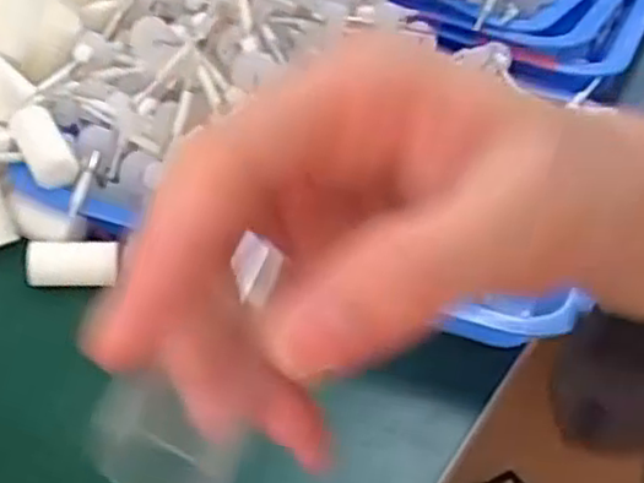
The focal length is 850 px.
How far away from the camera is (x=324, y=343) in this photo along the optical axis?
147 mm

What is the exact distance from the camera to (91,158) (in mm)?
415

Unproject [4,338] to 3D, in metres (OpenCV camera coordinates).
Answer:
(-0.148, 0.046, 0.381)

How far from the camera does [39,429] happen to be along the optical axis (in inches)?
14.73

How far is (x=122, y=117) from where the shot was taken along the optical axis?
396mm

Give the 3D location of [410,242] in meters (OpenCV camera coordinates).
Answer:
(0.015, 0.001, 0.152)

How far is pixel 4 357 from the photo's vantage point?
379 millimetres

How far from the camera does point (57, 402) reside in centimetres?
38.1

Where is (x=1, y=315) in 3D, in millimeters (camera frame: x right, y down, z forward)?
(-150, 35, 384)

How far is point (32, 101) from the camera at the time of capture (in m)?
0.42

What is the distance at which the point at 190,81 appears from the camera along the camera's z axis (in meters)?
0.41

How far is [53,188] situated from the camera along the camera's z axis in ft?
1.30
